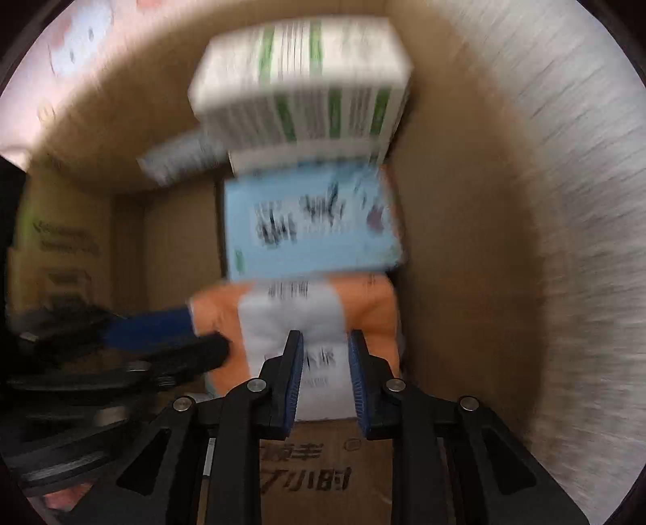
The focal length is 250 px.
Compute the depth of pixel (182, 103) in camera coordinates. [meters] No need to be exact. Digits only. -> 0.12
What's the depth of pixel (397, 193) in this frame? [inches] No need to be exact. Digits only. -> 5
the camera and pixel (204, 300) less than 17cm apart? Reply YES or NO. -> YES
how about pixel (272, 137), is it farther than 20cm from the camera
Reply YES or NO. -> NO
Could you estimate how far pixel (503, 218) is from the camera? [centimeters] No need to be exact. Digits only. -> 5
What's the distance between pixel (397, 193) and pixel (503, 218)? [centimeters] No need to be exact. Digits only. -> 9
